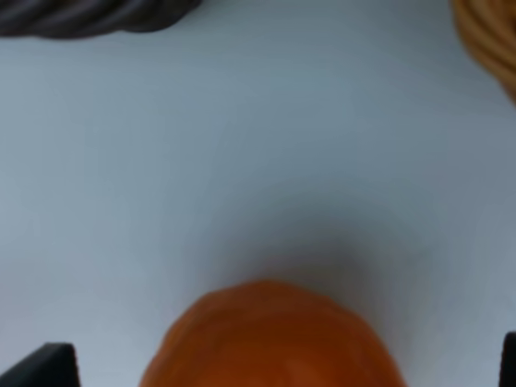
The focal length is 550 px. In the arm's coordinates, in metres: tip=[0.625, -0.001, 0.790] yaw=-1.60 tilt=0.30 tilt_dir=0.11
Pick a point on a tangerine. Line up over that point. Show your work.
Tangerine: at (274, 368)
Where the gripper would land: (290, 354)
Error right in the image ≈ -0.004 m
Error up in the image ≈ -0.003 m
Image right, in the arm's axes = (cos(yaw), sin(yaw)) = (cos(-1.60), sin(-1.60)) = (-0.029, -1.000)
Image up, in the arm's axes = (-sin(yaw), cos(yaw)) = (1.000, -0.029)
Move = error right · image right + error up · image up = -0.004 · (-0.029, -1.000) + (-0.003) · (1.000, -0.029) = (-0.003, 0.004) m
New position = tip + move = (0.625, -0.001) + (-0.003, 0.004) = (0.622, 0.003) m
Distance to move = √((-0.003)² + 0.004²) = 0.005 m
Lined up to begin with (within 0.02 m)? 0.005 < 0.02, so yes
